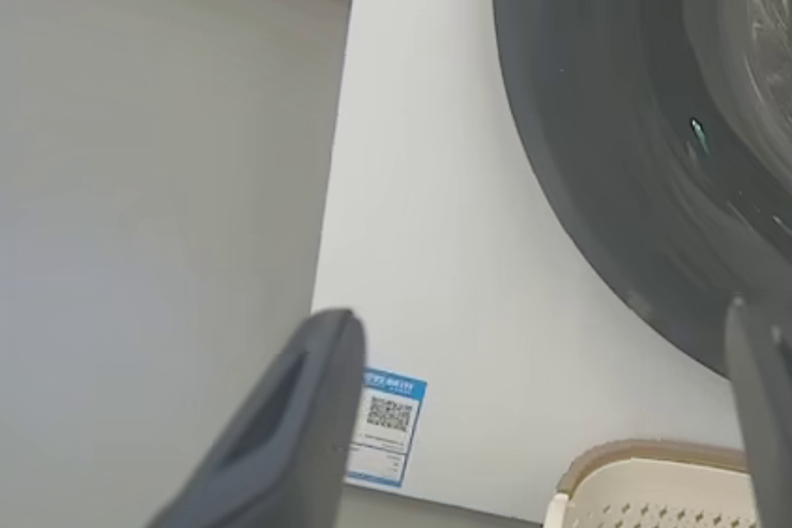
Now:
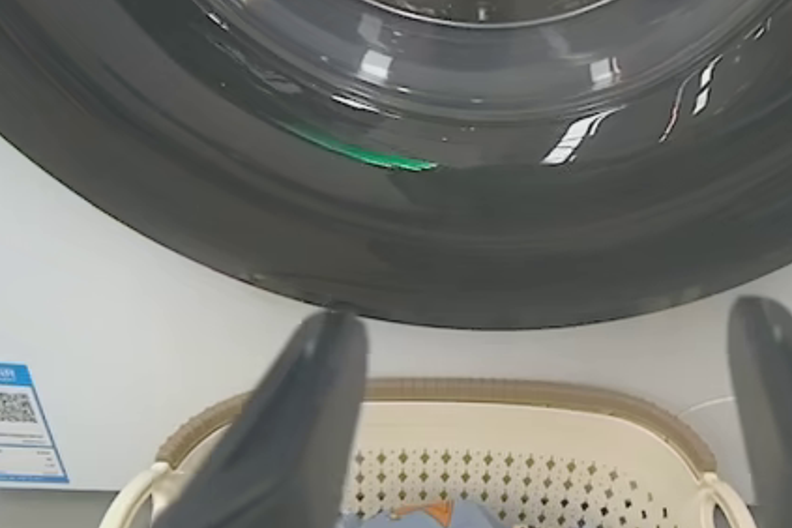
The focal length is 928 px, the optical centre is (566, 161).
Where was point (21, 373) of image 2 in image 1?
[418, 388]
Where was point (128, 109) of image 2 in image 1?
[655, 194]
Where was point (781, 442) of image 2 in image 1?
on the gripper
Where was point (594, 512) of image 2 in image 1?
out of view
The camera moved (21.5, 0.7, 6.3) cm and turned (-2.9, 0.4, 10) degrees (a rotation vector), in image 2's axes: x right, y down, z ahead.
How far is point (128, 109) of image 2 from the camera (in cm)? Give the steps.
Match in image 1: (655, 194)
Lens distortion: small
With the camera's turn undone = (655, 194) rotated by (2.9, -0.4, -10) degrees = (649, 132)
Parallax in x = 649 - 128 = 521 px
Pixels from centre = 649 - 566 = 83 px
Depth = (focal length * move right - pixels from centre * move ahead) / parallax = (928 * 21.5 - 83 * 6.3) / 521 = (19952 - 522.9) / 521 = 19429.1 / 521 = 37.3 cm
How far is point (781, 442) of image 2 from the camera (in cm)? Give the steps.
Match in image 1: it moves with the camera, so can't triangulate
Depth by eye ≈ 8.6 cm
